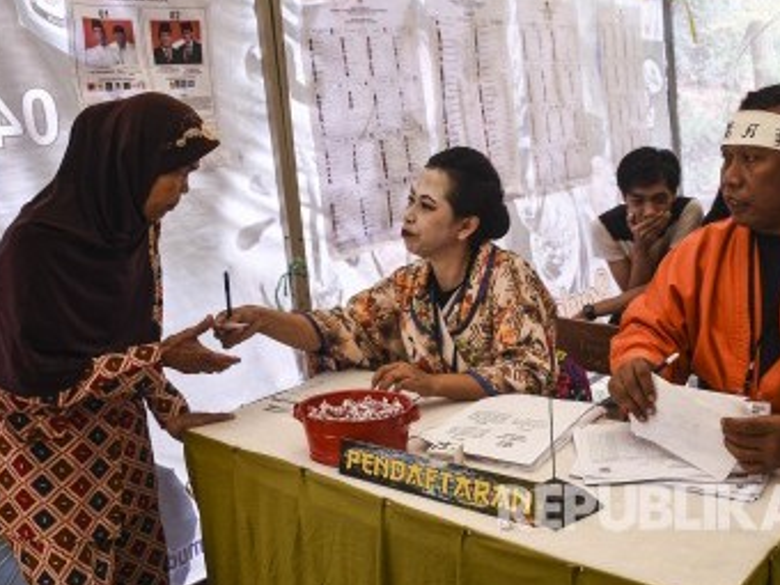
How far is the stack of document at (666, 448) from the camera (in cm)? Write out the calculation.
Edge pixels: (574, 459), (767, 479)
Real size ~ 37.5 cm
Apparent size = sqrt((767 - 574)**2 + (479 - 459)**2) = 194 px
Focal length ~ 800 px
Depth = focal length * real size / apparent size = 800 * 37.5 / 194 = 154.6 cm
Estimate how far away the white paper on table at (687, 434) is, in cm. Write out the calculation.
Edge pixels: (631, 431), (736, 460)
Real size ~ 21.1 cm
Apparent size = sqrt((736 - 631)**2 + (460 - 431)**2) = 109 px
Depth = focal length * real size / apparent size = 800 * 21.1 / 109 = 154.9 cm
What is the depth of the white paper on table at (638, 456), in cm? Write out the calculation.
Edge pixels: (573, 474), (707, 474)
Real size ~ 27.2 cm
Apparent size = 707 - 573 = 134 px
Depth = focal length * real size / apparent size = 800 * 27.2 / 134 = 162.4 cm
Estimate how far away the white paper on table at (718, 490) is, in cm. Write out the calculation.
Edge pixels: (665, 483), (766, 486)
Real size ~ 18.7 cm
Apparent size = sqrt((766 - 665)**2 + (486 - 483)**2) = 101 px
Depth = focal length * real size / apparent size = 800 * 18.7 / 101 = 148.1 cm
